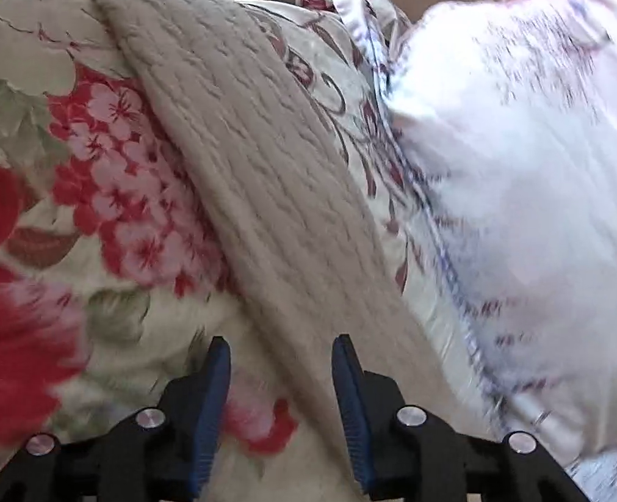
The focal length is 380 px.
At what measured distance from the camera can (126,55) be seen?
0.119 m

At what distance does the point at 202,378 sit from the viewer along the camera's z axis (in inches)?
3.69

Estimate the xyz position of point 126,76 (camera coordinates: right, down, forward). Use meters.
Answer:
(-0.068, -0.067, 0.119)

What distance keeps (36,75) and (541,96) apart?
0.298 meters

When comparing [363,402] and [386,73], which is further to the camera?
[386,73]

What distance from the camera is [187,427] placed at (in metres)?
0.074

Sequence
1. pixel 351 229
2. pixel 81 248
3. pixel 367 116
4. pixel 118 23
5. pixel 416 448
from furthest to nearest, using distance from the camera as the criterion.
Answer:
pixel 367 116, pixel 351 229, pixel 118 23, pixel 81 248, pixel 416 448

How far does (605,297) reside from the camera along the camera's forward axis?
233 mm

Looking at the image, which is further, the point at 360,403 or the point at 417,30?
the point at 417,30

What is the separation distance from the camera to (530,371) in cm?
29.0

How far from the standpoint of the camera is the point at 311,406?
0.482 ft

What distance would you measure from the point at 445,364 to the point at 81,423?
260mm

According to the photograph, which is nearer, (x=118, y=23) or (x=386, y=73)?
(x=118, y=23)

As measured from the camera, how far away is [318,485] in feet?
0.467

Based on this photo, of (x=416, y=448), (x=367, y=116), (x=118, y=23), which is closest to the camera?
(x=416, y=448)

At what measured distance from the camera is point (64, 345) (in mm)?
84

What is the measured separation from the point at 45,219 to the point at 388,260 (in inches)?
7.36

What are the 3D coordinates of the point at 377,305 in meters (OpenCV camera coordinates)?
(0.037, 0.029, 0.198)

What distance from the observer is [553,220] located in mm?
235

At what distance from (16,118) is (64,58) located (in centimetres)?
3.3

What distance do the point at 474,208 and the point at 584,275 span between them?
4.28 inches

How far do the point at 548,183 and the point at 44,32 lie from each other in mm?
305

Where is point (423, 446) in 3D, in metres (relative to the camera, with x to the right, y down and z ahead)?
(0.025, 0.041, 0.069)
